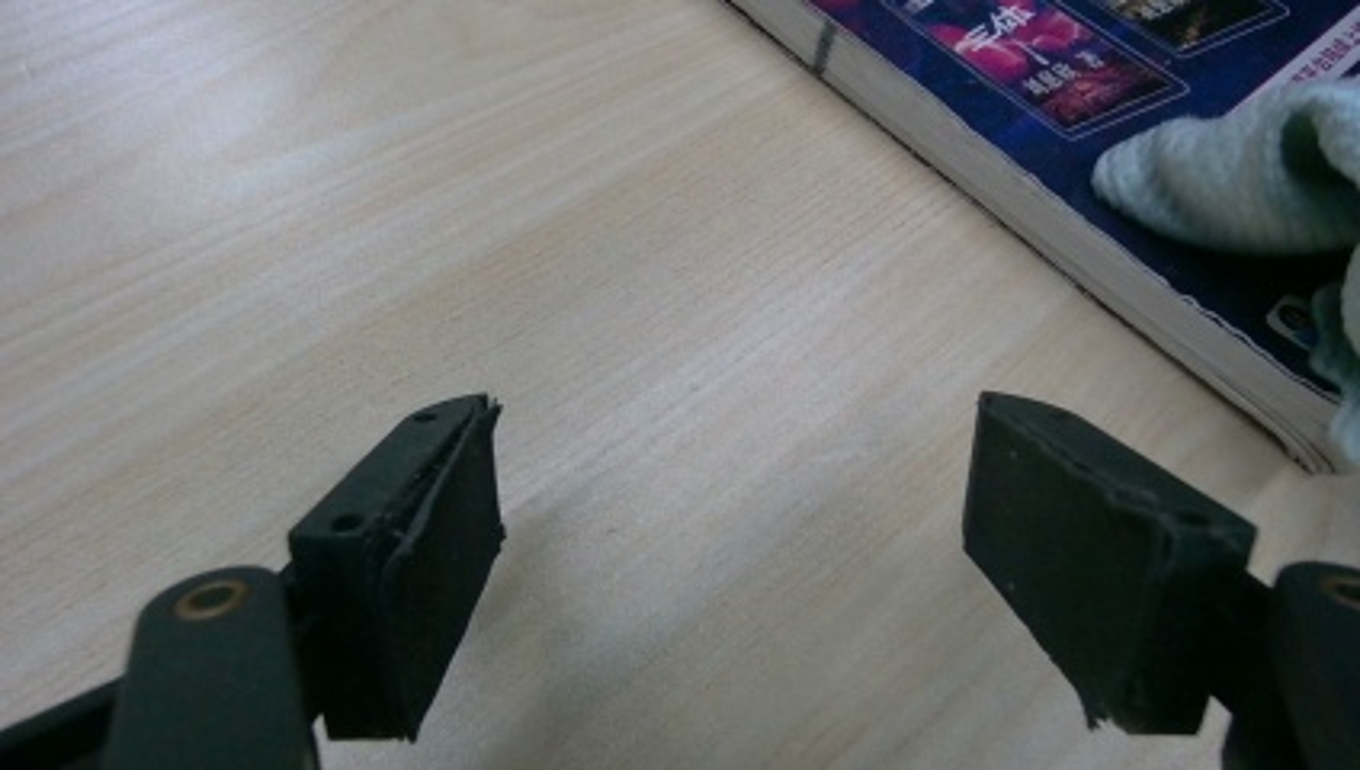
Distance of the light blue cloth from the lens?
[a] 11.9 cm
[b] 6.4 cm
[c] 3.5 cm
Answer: a
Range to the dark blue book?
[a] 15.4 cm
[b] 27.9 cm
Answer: a
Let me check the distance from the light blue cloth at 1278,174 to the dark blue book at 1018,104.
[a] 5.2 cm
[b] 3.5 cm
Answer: a
